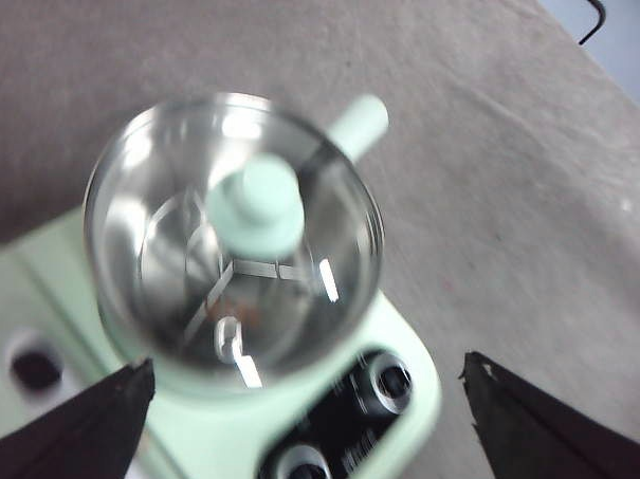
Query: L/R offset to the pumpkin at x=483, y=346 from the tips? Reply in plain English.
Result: I can't tell, because I don't see any pumpkin.
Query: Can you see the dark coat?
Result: no
